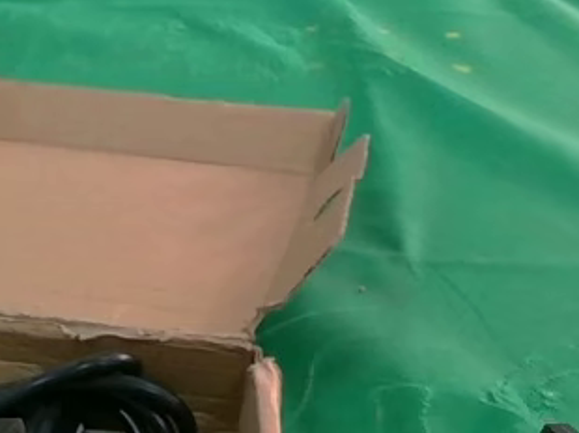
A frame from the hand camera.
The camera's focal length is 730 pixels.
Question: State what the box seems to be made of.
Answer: It seems to be made of brown cardboard.

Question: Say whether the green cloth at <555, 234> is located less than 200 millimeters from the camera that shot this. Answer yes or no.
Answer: No.

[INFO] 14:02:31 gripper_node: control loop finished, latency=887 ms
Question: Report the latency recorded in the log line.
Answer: 887 ms

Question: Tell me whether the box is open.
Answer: Yes, the box is open.

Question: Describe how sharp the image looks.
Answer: The image is somewhat soft and blurry, with little fine detail.

